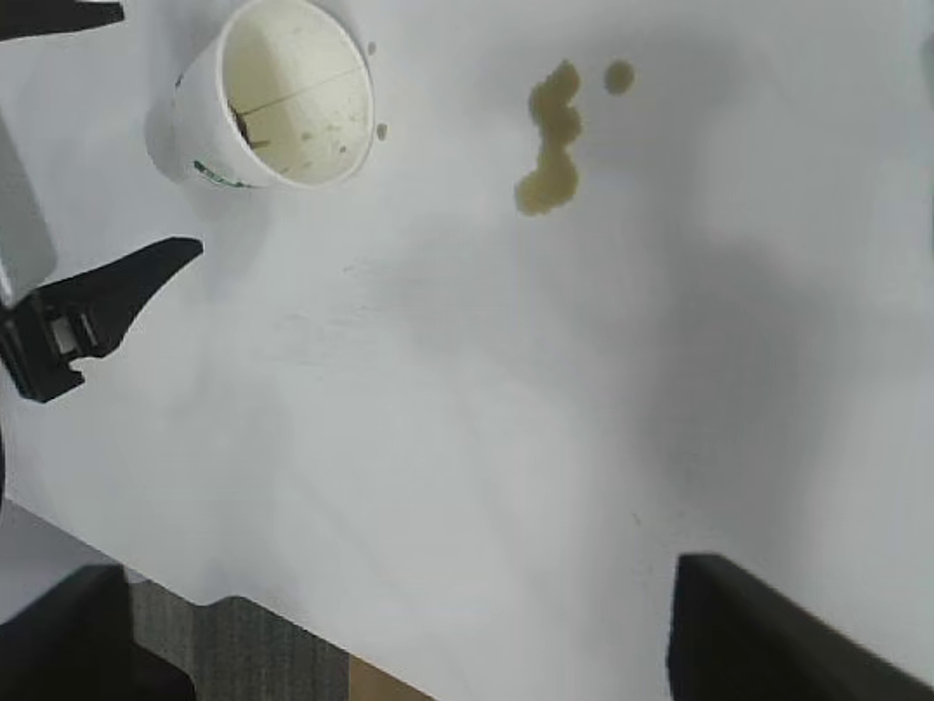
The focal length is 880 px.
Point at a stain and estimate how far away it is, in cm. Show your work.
Location: (549, 186)
Opposite edges: (545, 212), (553, 71)
Span in pixels = sqrt((553 - 545)**2 + (212 - 71)**2) = 141 px
Actual span ~ 5.7 cm
Depth = focal length * actual span / span in pixels = 880 * 5.7 / 141 = 35.6 cm
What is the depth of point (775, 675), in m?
0.092
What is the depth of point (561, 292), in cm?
37.5
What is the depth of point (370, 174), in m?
0.444
